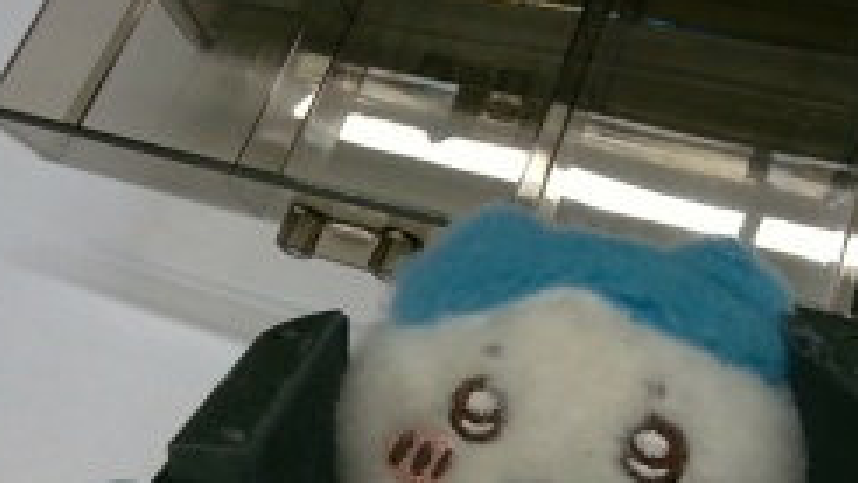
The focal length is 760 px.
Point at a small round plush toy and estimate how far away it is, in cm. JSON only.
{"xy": [572, 435], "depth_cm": 7.6}
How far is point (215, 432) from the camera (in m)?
0.067
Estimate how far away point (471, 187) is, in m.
0.230
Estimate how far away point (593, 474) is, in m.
0.077
